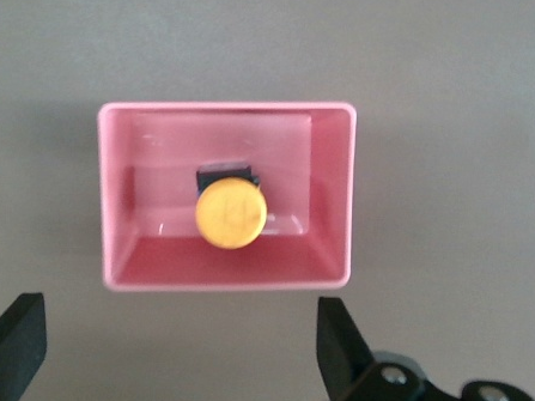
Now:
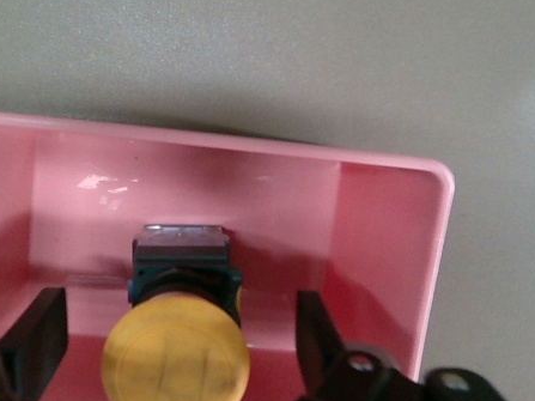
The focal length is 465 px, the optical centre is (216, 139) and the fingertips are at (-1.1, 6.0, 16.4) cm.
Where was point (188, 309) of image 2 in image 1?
[233, 184]
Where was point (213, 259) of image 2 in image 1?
[242, 172]
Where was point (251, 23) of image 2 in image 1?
[249, 41]
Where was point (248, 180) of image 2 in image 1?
[257, 132]
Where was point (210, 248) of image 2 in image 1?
[239, 169]
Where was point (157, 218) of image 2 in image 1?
[206, 161]
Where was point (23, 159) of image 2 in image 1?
[128, 136]
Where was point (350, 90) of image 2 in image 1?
[311, 73]
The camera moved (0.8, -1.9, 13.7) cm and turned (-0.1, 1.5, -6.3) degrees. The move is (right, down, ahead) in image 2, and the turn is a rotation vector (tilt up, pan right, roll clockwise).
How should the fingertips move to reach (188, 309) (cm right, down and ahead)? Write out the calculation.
Same point in image 1: (233, 184)
Lens distortion: small
With the camera's turn undone = (233, 184) rotated by (0.1, -1.5, 6.3) degrees = (216, 184)
Disparity in y = 184 - 309 = -125 px
Pixels from centre = 184 - 139 = 45 px
Depth = (focal length * move down - pixels from centre * move ahead) / disparity = (465 * (-1.9) - 45 * 13.7) / (-125) = (-883.5 - 616.5) / (-125) = -1500 / (-125) = 12.0 cm
Right of the camera = (x - centre x) * depth / focal length = (188 - 216) * 12.0 / 465 = -0.7 cm
Down from the camera = (y - centre y) * depth / focal length = (309 - 139) * 12.0 / 465 = 4.4 cm
From the fingertips = (right, down, depth) - fingertips = (-0.7, 4.4, 12.0) - (-1.1, 6.0, 16.4) = (0.4, -1.6, -4.4) cm
Would the fingertips close on that exact spot? no
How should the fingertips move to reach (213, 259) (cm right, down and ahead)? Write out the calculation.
Same point in image 1: (242, 172)
Lens distortion: small
With the camera's turn undone = (242, 172) rotated by (0.1, -1.5, 6.3) degrees = (226, 173)
Disparity in y = 173 - 259 = -86 px
Pixels from centre = 173 - 139 = 34 px
Depth = (focal length * move down - pixels from centre * move ahead) / disparity = (465 * (-1.9) - 34 * 13.7) / (-86) = (-883.5 - 465.8) / (-86) = -1349.3 / (-86) = 15.7 cm
Right of the camera = (x - centre x) * depth / focal length = (213 - 216) * 15.7 / 465 = -0.1 cm
Down from the camera = (y - centre y) * depth / focal length = (259 - 139) * 15.7 / 465 = 4.1 cm
From the fingertips = (right, down, depth) - fingertips = (-0.1, 4.1, 15.7) - (-1.1, 6.0, 16.4) = (1.0, -1.9, -0.7) cm
Would the fingertips close on that exact spot? no
